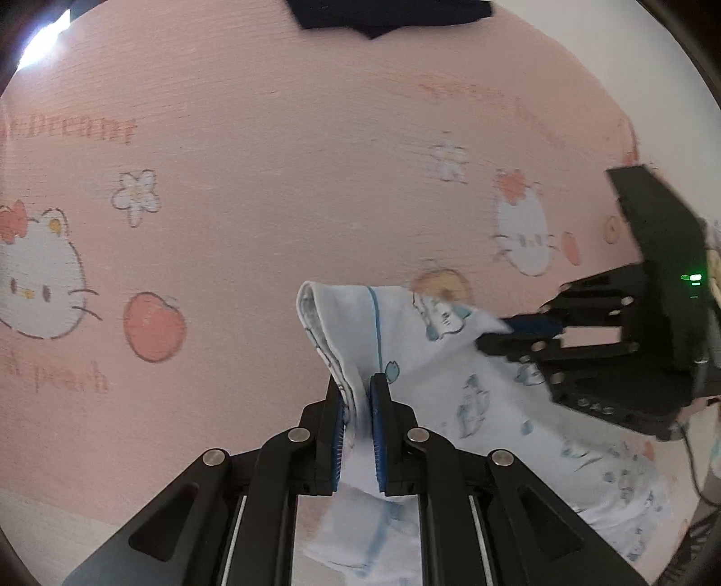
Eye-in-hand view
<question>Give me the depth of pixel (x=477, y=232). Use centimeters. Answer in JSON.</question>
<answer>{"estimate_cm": 27}</answer>
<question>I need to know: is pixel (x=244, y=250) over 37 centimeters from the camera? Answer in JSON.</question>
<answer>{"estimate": false}</answer>
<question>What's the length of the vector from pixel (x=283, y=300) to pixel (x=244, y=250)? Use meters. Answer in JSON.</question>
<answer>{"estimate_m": 0.05}</answer>
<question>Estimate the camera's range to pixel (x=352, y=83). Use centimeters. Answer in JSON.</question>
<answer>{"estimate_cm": 19}</answer>
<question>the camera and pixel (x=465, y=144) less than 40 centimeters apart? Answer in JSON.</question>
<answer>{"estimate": true}</answer>
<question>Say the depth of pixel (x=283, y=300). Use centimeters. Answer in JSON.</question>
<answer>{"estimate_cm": 21}</answer>
